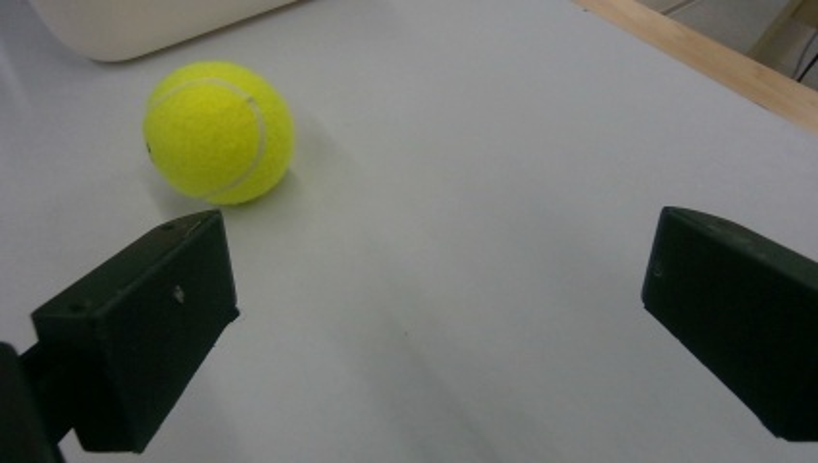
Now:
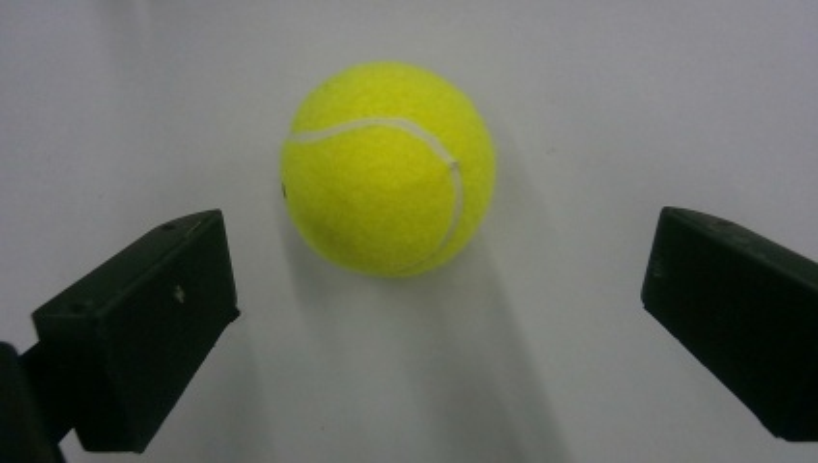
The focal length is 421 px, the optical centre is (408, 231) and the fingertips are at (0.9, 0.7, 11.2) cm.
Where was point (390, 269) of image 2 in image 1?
[229, 177]
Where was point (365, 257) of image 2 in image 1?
[208, 167]
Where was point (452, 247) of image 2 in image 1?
[270, 160]
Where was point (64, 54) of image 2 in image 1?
out of view
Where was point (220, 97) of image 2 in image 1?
[97, 140]
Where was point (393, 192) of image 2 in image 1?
[213, 115]
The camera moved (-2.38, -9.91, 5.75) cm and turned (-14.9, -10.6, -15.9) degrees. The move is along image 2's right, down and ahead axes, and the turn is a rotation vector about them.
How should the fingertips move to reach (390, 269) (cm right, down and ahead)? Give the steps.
In image 1: (229, 177)
Lens distortion: small
With the camera's turn undone = (229, 177) rotated by (14.9, 10.6, 15.9) degrees = (341, 28)
Shift in y = 28 - 269 = -241 px
Pixels from centre = 28 - 231 = -203 px
Depth = (focal length * move down - pixels from centre * move ahead) / shift = (421 * (-9.91) - (-203) * 5.75) / (-241) = (-4172.11 - (-1167.25)) / (-241) = -3004.86 / (-241) = 12.5 cm
Right of the camera = (x - centre x) * depth / focal length = (390 - 408) * 12.5 / 421 = -0.5 cm
Down from the camera = (y - centre y) * depth / focal length = (269 - 231) * 12.5 / 421 = 1.1 cm
From the fingertips = (right, down, depth) - fingertips = (-0.5, 1.1, 12.5) - (0.9, 0.7, 11.2) = (-1.4, 0.4, 1.3) cm
Is that point where the fingertips would close? maybe
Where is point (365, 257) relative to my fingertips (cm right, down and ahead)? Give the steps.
In image 1: (208, 167)
Lens distortion: small
With the camera's turn undone = (208, 167) rotated by (14.9, 10.6, 15.9) degrees = (323, 12)
Shift in y = 12 - 257 = -245 px
Pixels from centre = 12 - 231 = -219 px
Depth = (focal length * move down - pixels from centre * move ahead) / shift = (421 * (-9.91) - (-219) * 5.75) / (-245) = (-4172.11 - (-1259.25)) / (-245) = -2912.86 / (-245) = 11.9 cm
Right of the camera = (x - centre x) * depth / focal length = (365 - 408) * 11.9 / 421 = -1.2 cm
Down from the camera = (y - centre y) * depth / focal length = (257 - 231) * 11.9 / 421 = 0.7 cm
From the fingertips = (right, down, depth) - fingertips = (-1.2, 0.7, 11.9) - (0.9, 0.7, 11.2) = (-2.1, 0.0, 0.7) cm
Is that point where the fingertips would close? maybe
